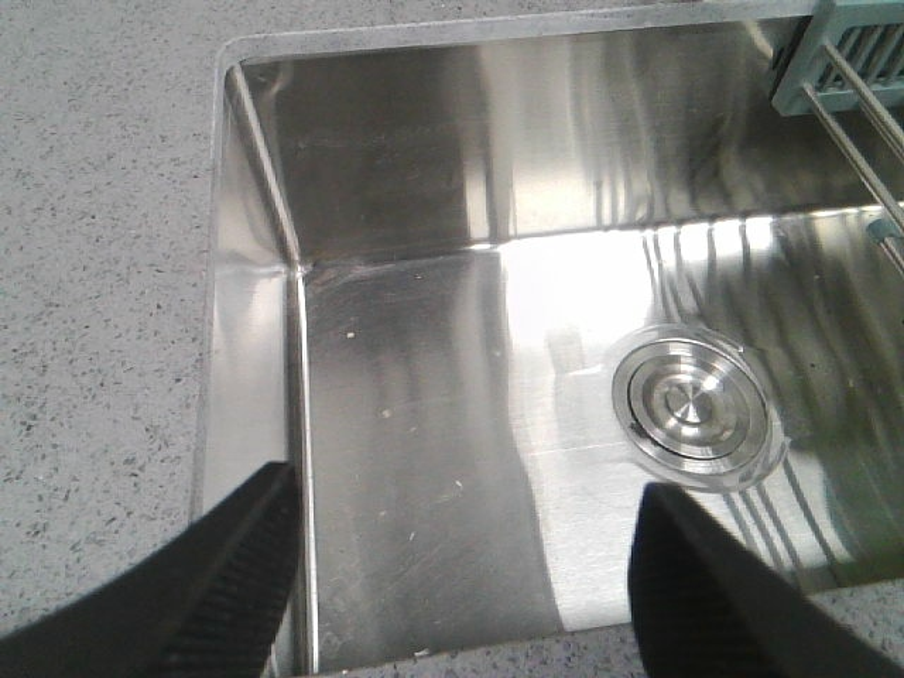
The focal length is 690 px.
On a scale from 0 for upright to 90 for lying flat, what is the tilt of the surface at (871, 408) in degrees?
87°.

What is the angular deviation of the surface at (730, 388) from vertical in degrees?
87°.

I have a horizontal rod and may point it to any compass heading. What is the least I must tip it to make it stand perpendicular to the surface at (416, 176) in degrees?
0°.

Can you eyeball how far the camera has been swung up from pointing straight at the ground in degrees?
33°.

